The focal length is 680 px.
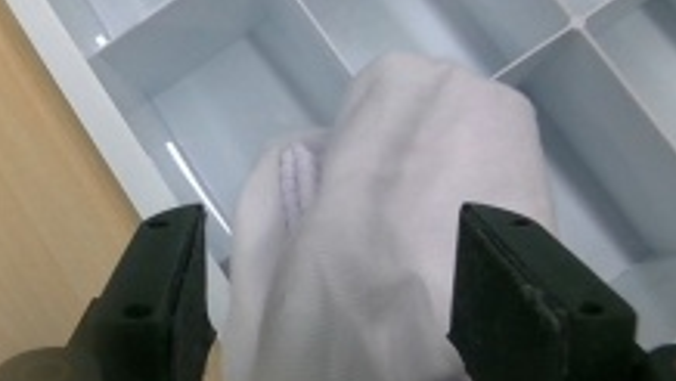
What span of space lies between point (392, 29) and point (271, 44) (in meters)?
0.044

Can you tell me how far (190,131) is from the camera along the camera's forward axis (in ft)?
0.792

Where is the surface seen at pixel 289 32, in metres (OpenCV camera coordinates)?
(-0.016, -0.051, 0.221)

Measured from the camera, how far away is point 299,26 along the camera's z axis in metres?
0.206

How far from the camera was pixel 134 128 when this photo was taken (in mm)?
173

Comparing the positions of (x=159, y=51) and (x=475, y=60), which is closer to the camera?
(x=159, y=51)

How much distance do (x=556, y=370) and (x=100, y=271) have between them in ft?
0.651

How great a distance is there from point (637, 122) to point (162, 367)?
16.6cm

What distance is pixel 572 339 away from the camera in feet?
0.233

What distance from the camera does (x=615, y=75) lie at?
0.627ft

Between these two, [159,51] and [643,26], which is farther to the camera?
[643,26]

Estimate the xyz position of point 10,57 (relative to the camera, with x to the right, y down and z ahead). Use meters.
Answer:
(-0.125, -0.051, 0.249)

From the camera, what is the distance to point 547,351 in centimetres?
7.4

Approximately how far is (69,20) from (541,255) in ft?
0.488

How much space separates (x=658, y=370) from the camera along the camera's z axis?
6.9 cm

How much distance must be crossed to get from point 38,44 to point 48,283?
10.7 cm

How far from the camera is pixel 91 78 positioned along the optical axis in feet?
0.527

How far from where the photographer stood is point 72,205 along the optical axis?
0.241m

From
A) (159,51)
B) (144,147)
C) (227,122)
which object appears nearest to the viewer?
(144,147)

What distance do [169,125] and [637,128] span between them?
15.1 centimetres

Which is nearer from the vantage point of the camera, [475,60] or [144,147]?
[144,147]

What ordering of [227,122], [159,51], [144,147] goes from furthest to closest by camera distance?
[227,122]
[159,51]
[144,147]

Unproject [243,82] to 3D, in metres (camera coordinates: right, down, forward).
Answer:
(-0.035, -0.039, 0.244)
